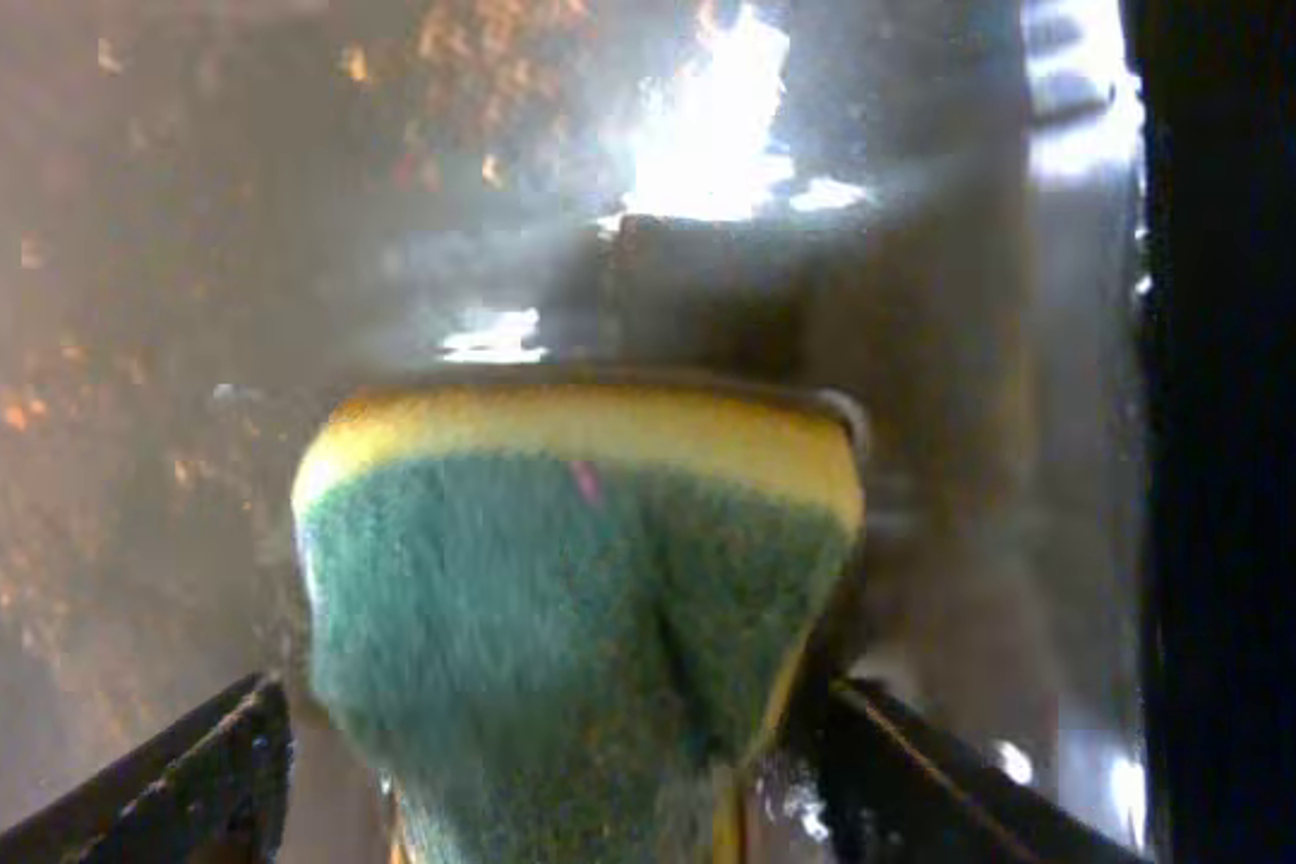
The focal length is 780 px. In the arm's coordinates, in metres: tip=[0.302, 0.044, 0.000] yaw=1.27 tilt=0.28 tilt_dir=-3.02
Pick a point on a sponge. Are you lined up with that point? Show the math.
Sponge: at (577, 538)
Going straight down, the gripper lands at: (550, 714)
Offset right in the image ≈ 0.005 m
Offset up in the image ≈ 0.028 m
Image right, in the arm's axes = (cos(yaw), sin(yaw)) = (cos(1.27), sin(1.27)) = (0.296, 0.955)
Image up, in the arm's axes = (-sin(yaw), cos(yaw)) = (-0.955, 0.296)
Move = offset right × image right + offset up × image up = 0.005 × (0.296, 0.955) + 0.028 × (-0.955, 0.296) = (-0.025, 0.013) m
New position = tip + move = (0.302, 0.044) + (-0.025, 0.013) = (0.277, 0.057) m
Length of the move = √((-0.025)² + 0.013²) = 0.028 m
Lined up (within 0.02 m)? 0.028 ≥ 0.02, so no
